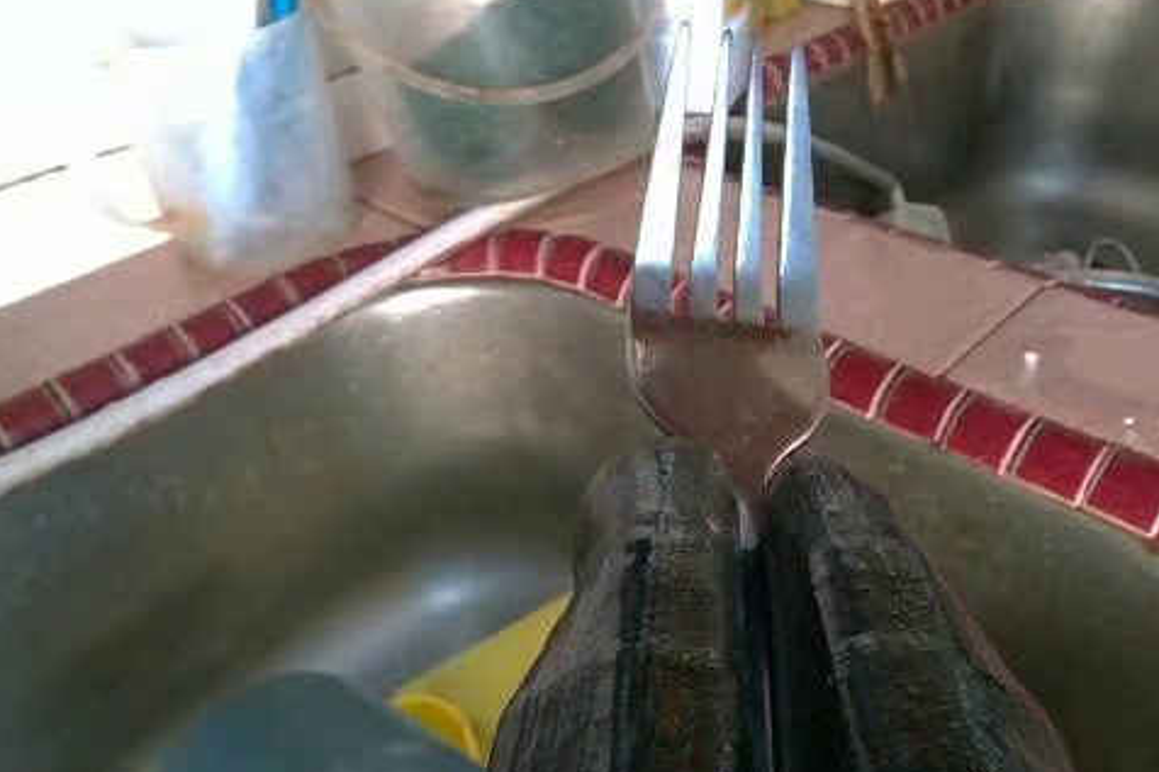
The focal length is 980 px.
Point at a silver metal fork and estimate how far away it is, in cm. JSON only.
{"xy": [734, 381], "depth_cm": 11.8}
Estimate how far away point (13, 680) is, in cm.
29.4
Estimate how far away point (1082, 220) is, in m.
0.657
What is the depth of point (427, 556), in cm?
38.8
